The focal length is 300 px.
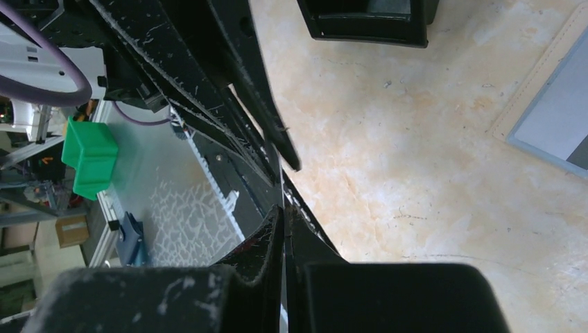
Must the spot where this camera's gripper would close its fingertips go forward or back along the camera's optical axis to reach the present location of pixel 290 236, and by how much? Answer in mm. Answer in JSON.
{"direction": "back", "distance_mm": 48}

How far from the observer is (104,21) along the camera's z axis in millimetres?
137

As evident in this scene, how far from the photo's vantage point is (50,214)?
346.3 cm

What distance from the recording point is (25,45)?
12.32 inches

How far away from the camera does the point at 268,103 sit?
0.513 ft

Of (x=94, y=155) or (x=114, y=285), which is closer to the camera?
(x=114, y=285)

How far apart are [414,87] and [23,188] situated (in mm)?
4124

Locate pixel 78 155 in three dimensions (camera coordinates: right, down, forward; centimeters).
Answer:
(-57.8, -3.4, 79.2)

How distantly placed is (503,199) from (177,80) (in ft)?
0.836

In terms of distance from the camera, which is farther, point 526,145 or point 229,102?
point 526,145

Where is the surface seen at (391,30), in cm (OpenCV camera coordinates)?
(8.2, -11.6, 25.1)

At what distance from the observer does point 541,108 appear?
0.707 ft

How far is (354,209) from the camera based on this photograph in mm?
331

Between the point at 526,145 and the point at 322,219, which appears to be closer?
the point at 526,145

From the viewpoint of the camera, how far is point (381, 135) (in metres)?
0.305

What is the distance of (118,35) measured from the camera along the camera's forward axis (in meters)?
0.135

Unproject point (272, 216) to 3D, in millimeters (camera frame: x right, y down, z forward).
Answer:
(-9, 20, 123)

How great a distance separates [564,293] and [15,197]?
428.8 cm

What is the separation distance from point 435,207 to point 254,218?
243 mm

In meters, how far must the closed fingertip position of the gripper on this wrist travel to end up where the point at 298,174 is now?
0.232

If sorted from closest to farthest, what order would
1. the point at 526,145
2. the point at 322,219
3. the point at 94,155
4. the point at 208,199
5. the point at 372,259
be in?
the point at 526,145, the point at 372,259, the point at 322,219, the point at 208,199, the point at 94,155

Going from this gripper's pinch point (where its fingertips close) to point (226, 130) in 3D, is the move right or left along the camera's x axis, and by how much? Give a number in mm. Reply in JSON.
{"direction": "left", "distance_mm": 31}

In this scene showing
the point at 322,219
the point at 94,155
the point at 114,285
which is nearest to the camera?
the point at 114,285

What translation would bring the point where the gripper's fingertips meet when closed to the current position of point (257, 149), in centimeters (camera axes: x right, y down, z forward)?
(-1.6, -3.1, 1.1)

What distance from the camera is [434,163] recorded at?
274mm

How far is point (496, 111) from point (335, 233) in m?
0.200

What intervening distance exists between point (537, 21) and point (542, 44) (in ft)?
0.058
